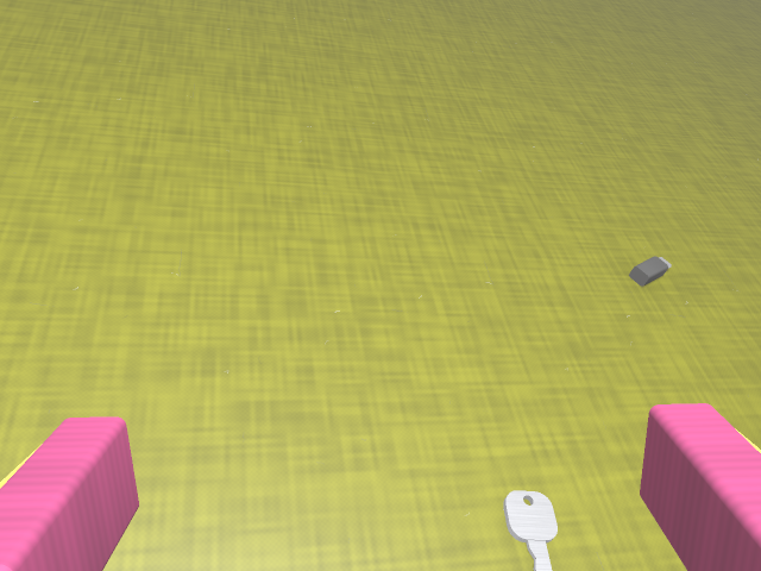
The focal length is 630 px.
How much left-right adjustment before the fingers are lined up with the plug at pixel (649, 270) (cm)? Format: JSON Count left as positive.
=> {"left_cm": -14.7}
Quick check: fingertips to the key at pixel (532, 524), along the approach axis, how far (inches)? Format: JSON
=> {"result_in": 4.0}
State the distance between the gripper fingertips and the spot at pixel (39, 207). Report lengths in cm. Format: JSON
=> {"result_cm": 25.9}
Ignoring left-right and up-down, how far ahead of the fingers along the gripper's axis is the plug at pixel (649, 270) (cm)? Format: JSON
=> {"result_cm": 24.0}
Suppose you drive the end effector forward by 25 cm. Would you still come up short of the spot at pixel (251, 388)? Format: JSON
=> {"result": false}
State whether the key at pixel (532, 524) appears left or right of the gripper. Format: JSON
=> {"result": "right"}
